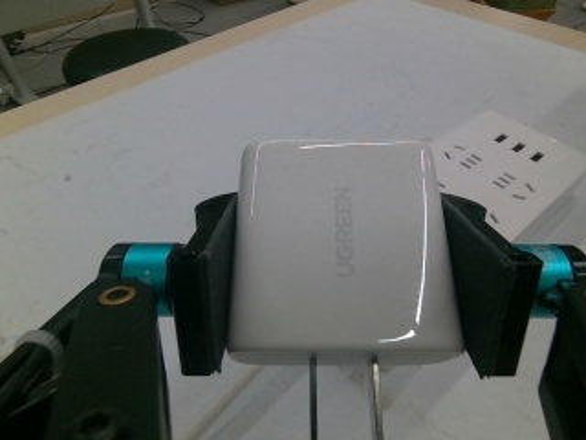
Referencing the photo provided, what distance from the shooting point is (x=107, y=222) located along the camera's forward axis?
274 millimetres

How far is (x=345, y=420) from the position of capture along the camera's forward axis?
0.611 feet

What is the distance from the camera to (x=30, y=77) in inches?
67.35

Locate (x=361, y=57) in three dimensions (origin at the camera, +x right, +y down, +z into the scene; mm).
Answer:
(76, -180, 440)

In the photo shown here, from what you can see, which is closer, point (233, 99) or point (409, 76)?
point (233, 99)

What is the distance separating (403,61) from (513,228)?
274mm

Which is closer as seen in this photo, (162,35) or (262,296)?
(262,296)

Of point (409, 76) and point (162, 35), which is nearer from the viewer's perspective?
point (409, 76)

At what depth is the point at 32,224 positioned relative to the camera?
273 millimetres

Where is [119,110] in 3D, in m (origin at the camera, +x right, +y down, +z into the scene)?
(-0.160, -0.101, 0.369)

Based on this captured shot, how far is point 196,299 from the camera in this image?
0.08 metres

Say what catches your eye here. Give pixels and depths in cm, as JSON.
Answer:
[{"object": "white UGREEN charger", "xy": [337, 248], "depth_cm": 9.1}]

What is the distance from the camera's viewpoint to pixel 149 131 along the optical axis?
1.141 ft

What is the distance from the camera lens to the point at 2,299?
23.3cm

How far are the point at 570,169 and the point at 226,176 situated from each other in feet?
0.80

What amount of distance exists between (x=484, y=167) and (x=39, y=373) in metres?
0.27

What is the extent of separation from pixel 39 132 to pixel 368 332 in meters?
0.37

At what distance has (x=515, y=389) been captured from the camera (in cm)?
19.5
